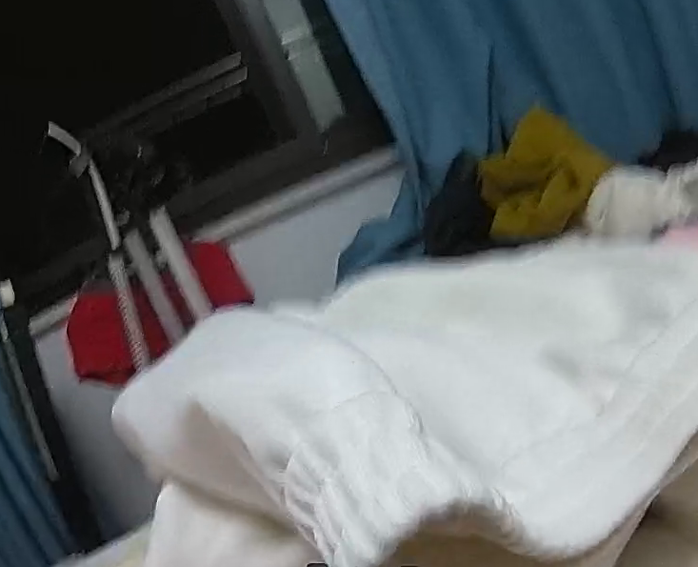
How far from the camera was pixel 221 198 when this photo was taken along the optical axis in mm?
1738

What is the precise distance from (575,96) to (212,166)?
0.913 meters

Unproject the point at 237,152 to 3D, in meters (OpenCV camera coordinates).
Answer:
(-0.286, -0.343, 1.810)

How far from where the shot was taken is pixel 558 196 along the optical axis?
3.851 feet

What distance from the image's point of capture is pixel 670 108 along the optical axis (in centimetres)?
154.1

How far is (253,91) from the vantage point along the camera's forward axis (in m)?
1.788

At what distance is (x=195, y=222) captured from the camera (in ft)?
5.705

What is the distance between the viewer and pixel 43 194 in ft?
5.906

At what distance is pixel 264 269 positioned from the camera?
167.3cm

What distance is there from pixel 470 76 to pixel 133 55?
88.5 cm

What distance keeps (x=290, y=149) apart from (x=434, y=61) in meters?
0.437

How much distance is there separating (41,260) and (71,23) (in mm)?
659

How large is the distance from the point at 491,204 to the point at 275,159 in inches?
24.80

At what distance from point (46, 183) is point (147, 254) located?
0.586 metres

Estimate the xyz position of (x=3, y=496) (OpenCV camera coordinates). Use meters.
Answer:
(-0.920, 0.527, 1.652)

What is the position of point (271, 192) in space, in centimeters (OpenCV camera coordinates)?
(-18.8, -22.4, 172.9)

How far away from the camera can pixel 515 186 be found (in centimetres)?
128.8

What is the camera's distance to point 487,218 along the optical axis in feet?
4.323
